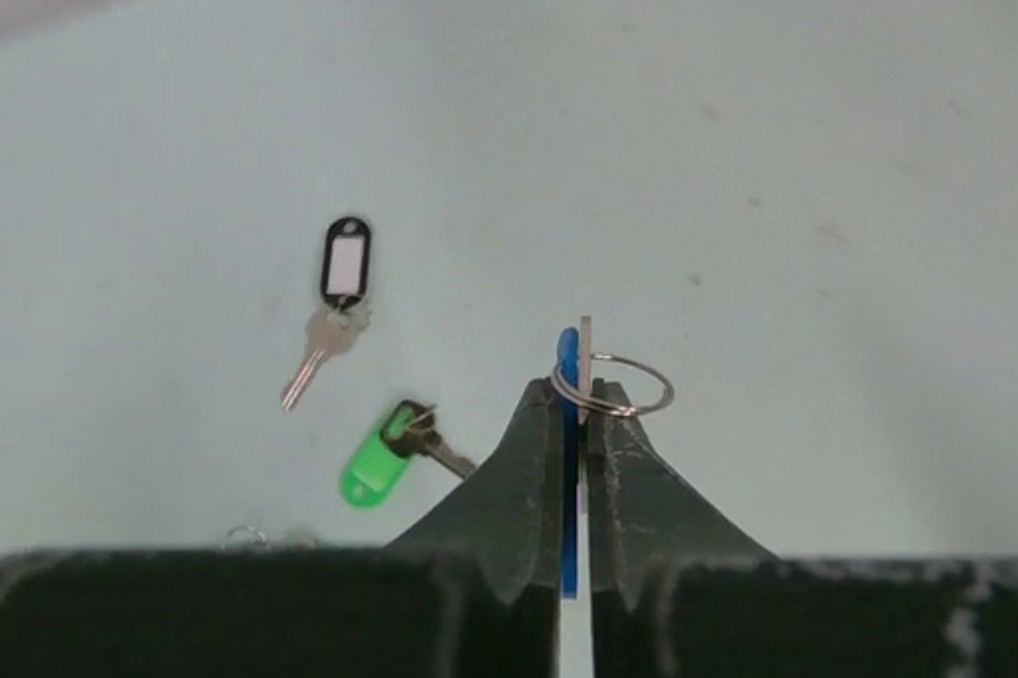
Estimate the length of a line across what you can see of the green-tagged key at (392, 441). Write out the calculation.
Real size ~ 5.2 cm
Endpoints: (352, 503), (418, 404)
Apparent size = sqrt((418 - 352)**2 + (503 - 404)**2) = 119 px
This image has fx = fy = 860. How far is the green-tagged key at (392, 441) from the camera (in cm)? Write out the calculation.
Distance from the camera = focal length * real size / apparent size = 860 * 5.2 / 119 = 37.6 cm
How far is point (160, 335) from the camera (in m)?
0.414
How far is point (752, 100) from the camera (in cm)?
41.5
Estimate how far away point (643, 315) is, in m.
0.387
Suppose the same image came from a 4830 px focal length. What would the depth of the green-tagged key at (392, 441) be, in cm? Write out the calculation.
Distance from the camera = focal length * real size / apparent size = 4830 * 5.2 / 119 = 211.1 cm
